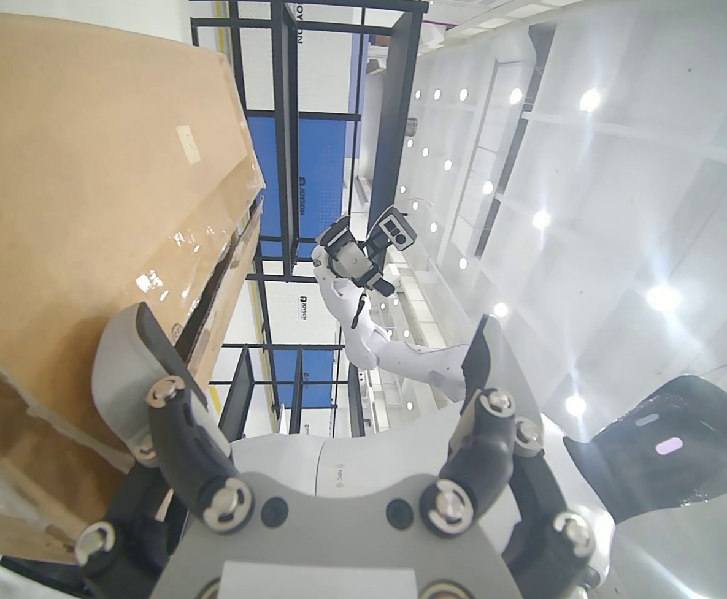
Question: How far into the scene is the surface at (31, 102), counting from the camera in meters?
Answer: 0.07 m

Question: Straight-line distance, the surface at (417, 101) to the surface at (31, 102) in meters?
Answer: 7.04 m

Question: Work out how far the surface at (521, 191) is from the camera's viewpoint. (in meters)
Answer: 4.80 m

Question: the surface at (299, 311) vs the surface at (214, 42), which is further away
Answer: the surface at (299, 311)

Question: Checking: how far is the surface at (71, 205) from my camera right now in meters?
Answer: 0.08 m

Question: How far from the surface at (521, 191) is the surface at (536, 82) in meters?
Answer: 1.50 m

